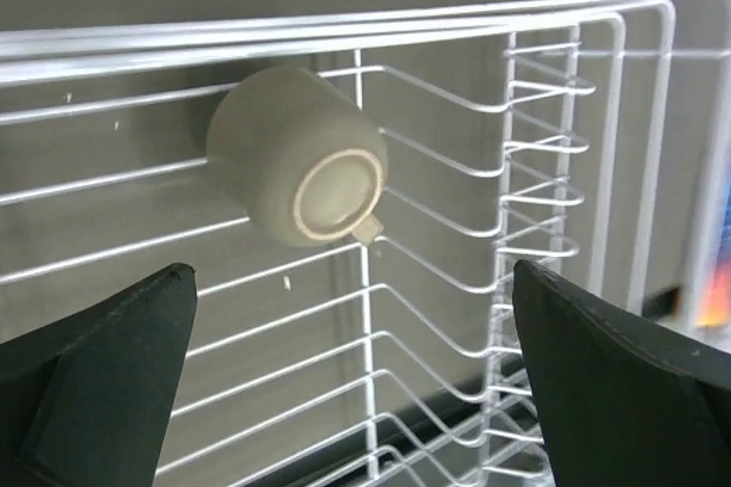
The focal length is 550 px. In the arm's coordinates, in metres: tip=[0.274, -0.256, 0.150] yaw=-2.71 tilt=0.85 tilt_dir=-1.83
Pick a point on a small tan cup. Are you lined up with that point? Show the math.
Small tan cup: at (295, 153)
Going straight down, the gripper lands at: (184, 188)
Offset right in the image ~ 0.015 m
Offset up in the image ~ 0.025 m
Image right, in the arm's axes = (cos(yaw), sin(yaw)) = (cos(-2.71), sin(-2.71)) = (-0.908, -0.418)
Image up, in the arm's axes = (-sin(yaw), cos(yaw)) = (0.418, -0.908)
Move = offset right * image right + offset up * image up = 0.015 * (-0.908, -0.418) + 0.025 * (0.418, -0.908) = (-0.003, -0.029) m
New position = tip + move = (0.274, -0.256) + (-0.003, -0.029) = (0.271, -0.285) m
Distance to move = sqrt((-0.003)**2 + (-0.029)**2) = 0.029 m
Lined up (within 0.02 m)? 0.029 >= 0.02, so no
